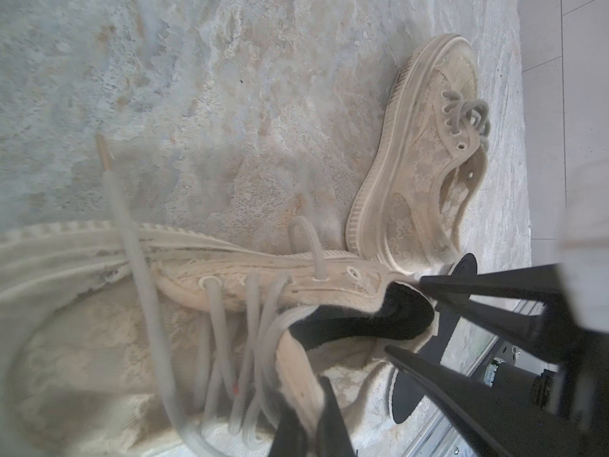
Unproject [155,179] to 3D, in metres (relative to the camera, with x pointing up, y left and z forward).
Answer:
(0.027, 0.090, 0.158)

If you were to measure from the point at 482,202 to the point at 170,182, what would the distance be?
0.441m

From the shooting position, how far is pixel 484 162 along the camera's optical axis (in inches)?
10.05

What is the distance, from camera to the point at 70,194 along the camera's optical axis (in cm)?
13.7

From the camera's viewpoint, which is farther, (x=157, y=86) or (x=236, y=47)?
(x=236, y=47)

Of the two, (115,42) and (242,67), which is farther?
(242,67)

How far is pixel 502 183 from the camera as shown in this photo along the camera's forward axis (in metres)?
0.445

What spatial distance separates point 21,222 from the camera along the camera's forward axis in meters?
0.127

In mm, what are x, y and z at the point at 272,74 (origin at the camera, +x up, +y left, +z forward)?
(109, 24, 200)

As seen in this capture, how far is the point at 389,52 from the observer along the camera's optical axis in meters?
0.271

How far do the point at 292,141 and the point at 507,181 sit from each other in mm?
455

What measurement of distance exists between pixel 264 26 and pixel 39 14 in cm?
12.6

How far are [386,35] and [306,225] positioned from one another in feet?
0.694

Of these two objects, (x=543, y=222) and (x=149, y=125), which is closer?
(x=149, y=125)

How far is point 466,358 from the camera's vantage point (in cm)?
38.9

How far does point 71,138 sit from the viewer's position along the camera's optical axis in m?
0.137

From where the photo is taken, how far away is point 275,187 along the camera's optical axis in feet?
0.662
